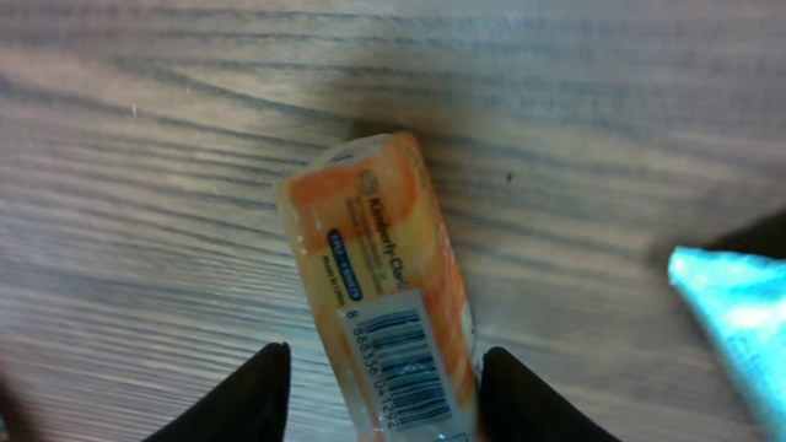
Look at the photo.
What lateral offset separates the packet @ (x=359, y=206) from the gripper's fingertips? Left: 5 millimeters.
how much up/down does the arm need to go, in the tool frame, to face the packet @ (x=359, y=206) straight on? Up: 43 millimeters.
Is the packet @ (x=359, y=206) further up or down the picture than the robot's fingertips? Up.
